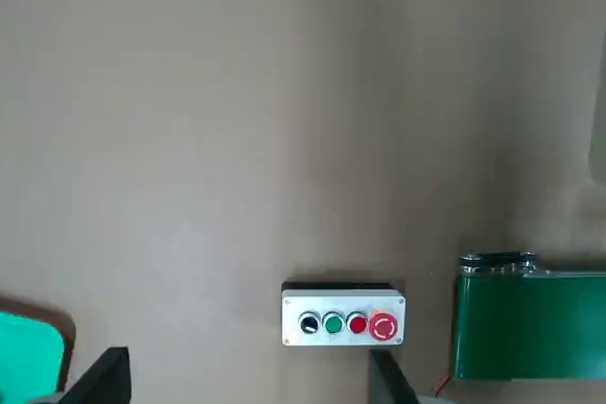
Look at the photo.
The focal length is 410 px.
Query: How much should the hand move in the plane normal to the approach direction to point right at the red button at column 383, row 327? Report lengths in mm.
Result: 151 right, 138 down
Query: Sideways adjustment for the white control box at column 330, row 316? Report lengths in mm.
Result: 80 right
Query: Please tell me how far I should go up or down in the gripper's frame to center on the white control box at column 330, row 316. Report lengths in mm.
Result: 126 down
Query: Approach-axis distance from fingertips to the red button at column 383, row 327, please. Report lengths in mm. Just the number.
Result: 378
